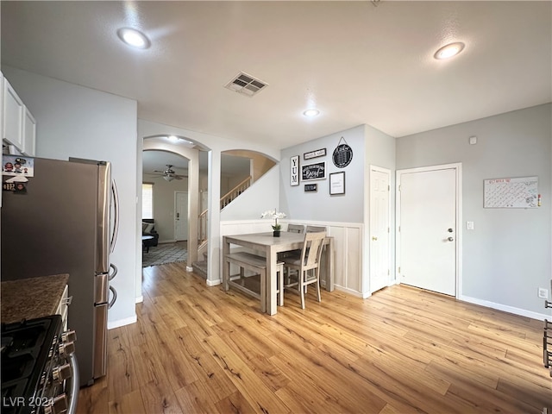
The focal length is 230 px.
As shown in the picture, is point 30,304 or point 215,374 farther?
point 215,374

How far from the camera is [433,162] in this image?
11.7ft

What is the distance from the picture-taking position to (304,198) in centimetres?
431

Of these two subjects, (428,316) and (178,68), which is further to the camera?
(428,316)

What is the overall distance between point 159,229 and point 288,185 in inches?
249

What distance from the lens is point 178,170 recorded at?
8484 millimetres

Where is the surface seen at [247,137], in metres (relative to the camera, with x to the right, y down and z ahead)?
(-0.50, -1.23, 4.06)

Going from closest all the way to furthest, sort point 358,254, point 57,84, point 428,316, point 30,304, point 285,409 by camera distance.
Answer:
point 30,304
point 285,409
point 57,84
point 428,316
point 358,254

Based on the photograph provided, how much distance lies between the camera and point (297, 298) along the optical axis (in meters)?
3.42

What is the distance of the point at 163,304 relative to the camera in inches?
124

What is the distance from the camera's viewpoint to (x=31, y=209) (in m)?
1.50

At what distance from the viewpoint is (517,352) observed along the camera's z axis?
2.15 meters

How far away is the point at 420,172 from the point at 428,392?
3.05 meters

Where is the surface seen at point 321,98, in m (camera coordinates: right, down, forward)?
(0.51, -1.22, 2.59)

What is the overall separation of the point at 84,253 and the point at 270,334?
185 centimetres

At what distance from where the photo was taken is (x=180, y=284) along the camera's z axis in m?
3.98

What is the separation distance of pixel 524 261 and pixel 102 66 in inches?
197

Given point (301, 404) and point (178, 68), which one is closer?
point (301, 404)

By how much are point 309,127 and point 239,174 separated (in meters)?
6.47

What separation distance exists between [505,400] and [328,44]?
2872 millimetres

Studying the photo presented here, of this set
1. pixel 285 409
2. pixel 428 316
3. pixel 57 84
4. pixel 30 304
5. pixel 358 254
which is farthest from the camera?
pixel 358 254

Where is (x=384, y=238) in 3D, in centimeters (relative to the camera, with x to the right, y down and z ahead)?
(180, 52, 382)

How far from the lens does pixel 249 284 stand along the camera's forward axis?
398 centimetres
